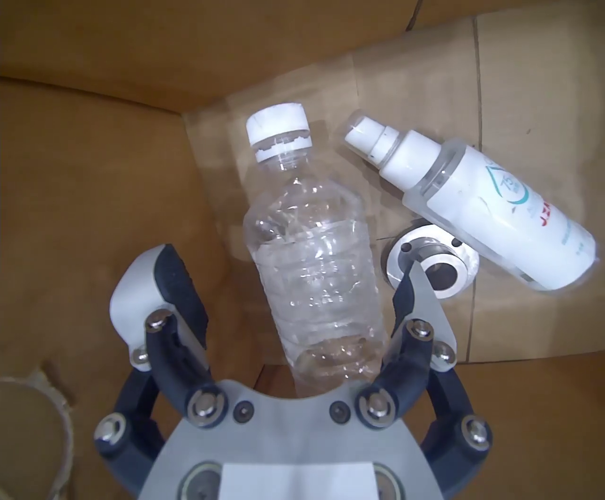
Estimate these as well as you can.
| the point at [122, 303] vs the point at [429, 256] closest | The point at [122, 303] |
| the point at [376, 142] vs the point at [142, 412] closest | The point at [142, 412] |
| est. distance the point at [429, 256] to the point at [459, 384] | 3.7 in |
